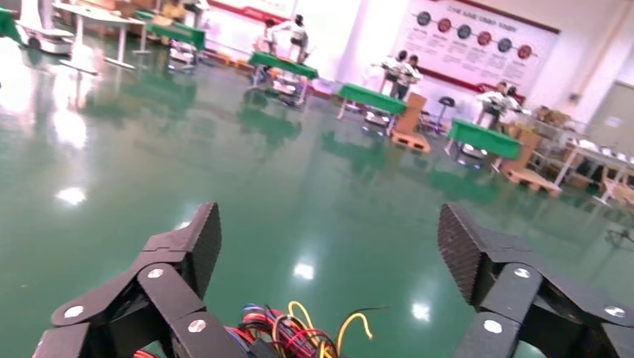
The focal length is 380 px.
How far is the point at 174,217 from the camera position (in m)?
2.007

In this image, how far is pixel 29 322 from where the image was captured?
122.2 cm

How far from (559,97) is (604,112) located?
0.626 meters

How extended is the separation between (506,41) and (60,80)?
5716mm

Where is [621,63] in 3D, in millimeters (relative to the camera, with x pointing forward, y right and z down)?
(5531, 4313, -1637)

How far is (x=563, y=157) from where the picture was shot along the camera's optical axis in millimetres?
5272

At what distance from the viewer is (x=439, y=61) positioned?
5.843 m

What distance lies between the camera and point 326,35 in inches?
224.73

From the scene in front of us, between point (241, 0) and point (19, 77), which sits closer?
point (19, 77)

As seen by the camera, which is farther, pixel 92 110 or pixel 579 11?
pixel 579 11

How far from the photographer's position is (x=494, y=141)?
4.837 m

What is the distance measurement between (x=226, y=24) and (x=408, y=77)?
8.939ft

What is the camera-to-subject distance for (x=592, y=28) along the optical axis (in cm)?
561.7

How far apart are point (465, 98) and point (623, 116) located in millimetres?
2263

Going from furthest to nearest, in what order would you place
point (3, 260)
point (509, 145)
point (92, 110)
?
point (509, 145) > point (92, 110) > point (3, 260)

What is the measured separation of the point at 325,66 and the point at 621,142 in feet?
15.211

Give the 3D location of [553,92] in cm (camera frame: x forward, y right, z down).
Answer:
(593.1, 362.6, -133.1)

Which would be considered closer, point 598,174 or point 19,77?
point 19,77

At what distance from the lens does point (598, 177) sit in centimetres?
542.6

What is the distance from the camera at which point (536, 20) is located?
18.423 feet

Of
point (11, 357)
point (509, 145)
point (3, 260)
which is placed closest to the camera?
point (11, 357)

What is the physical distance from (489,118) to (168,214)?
4.921 meters

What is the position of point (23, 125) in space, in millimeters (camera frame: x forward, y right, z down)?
(2281, -1823, -331)
